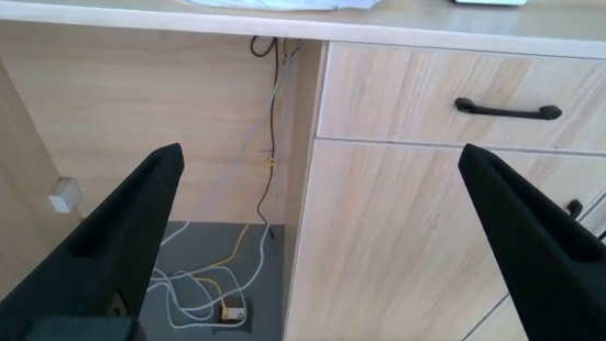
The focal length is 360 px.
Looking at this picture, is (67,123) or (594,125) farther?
(67,123)

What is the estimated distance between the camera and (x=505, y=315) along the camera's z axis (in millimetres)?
770

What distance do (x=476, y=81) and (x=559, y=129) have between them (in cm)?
13.3

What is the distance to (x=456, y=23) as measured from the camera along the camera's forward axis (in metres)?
0.378

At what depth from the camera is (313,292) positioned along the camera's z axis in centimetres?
71.1

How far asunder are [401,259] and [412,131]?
0.280m

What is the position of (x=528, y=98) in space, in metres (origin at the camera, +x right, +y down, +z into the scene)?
(0.245, -0.078, 0.395)

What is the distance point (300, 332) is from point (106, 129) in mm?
767

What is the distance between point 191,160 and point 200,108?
0.653 ft

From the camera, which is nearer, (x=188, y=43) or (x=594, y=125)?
(x=594, y=125)

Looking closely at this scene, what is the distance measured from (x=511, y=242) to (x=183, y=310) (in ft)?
3.766

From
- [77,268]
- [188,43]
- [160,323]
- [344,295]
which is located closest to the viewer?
[77,268]

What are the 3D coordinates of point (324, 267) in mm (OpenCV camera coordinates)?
(40, 171, 642)

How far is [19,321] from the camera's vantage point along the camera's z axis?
6.5 cm

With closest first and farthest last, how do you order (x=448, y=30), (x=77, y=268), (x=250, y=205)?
(x=77, y=268) < (x=448, y=30) < (x=250, y=205)

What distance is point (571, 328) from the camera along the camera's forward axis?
0.079m

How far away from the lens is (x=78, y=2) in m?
0.331

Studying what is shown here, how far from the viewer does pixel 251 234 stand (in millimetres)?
1261

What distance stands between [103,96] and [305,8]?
80.3 centimetres

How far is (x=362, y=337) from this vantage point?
2.811 feet

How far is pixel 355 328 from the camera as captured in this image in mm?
824

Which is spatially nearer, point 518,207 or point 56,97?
point 518,207

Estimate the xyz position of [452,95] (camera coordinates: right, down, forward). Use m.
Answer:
(0.161, -0.081, 0.391)
